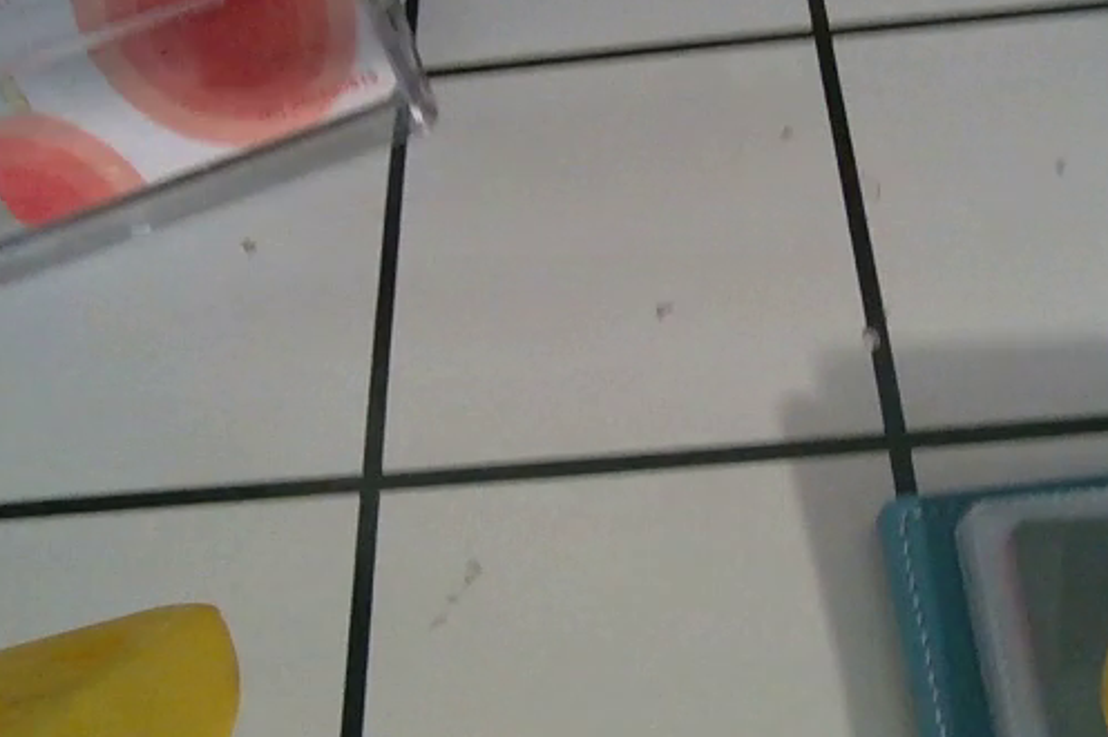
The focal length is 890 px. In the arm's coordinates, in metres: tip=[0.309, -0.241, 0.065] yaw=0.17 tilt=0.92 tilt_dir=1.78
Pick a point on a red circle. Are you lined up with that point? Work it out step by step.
Red circle: at (249, 68)
Where the gripper would land, going straight down: (682, 693)
Gap right in the image ≈ -0.089 m
Gap up in the image ≈ 0.120 m
Image right, in the arm's axes = (cos(yaw), sin(yaw)) = (cos(0.17), sin(0.17)) = (0.986, 0.169)
Image up, in the arm's axes = (-sin(yaw), cos(yaw)) = (-0.169, 0.986)
Move = gap right × image right + gap up × image up = -0.089 × (0.986, 0.169) + 0.120 × (-0.169, 0.986) = (-0.108, 0.103) m
Target = tip + move = (0.309, -0.241) + (-0.108, 0.103) = (0.201, -0.138) m
Length of the move = √((-0.108)² + 0.103²) = 0.149 m
Lined up (within 0.02 m)? 0.149 ≥ 0.02, so no
